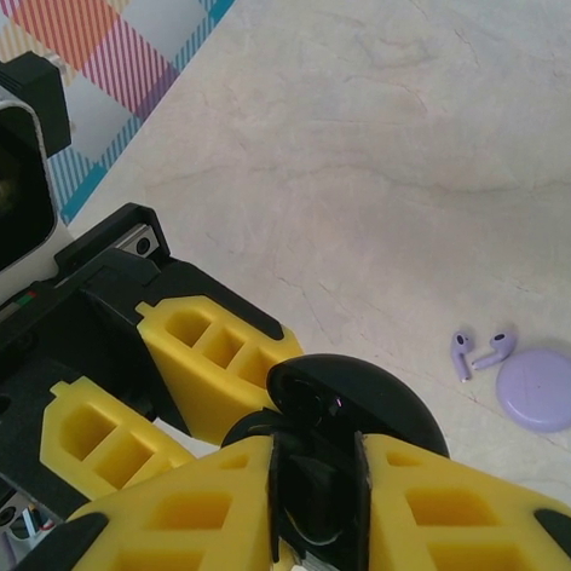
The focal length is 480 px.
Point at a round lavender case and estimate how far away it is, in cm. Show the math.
Pixel: (542, 388)
Opposite edges: (530, 429), (555, 352)
Size in pixels = sqrt((555 - 530)^2 + (429 - 352)^2) = 81 px
Physical size ≈ 4.7 cm
Depth = focal length * physical size / size in pixels = 480 * 4.7 / 81 = 27.9 cm
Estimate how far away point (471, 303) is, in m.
0.33
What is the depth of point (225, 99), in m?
0.55
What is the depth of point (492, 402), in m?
0.30
